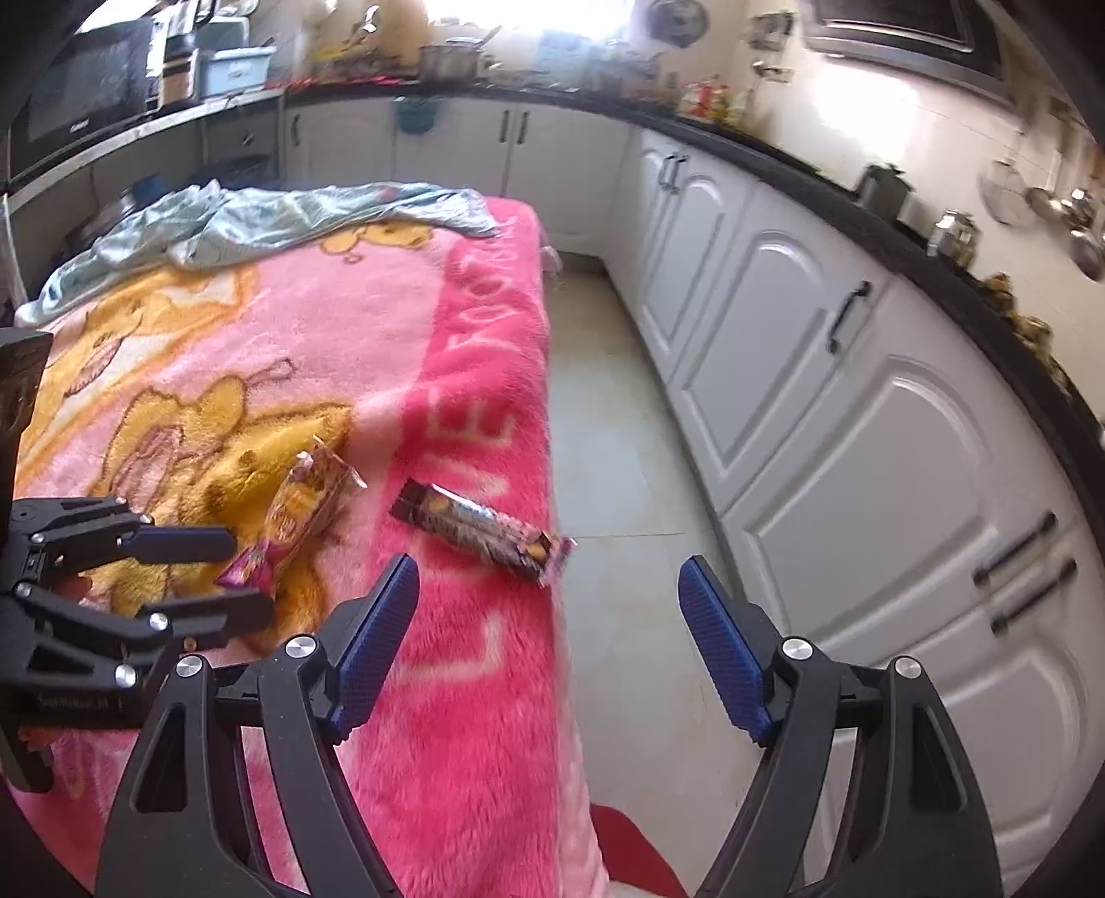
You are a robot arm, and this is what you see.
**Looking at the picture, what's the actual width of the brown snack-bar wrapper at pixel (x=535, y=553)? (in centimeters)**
2.2 cm

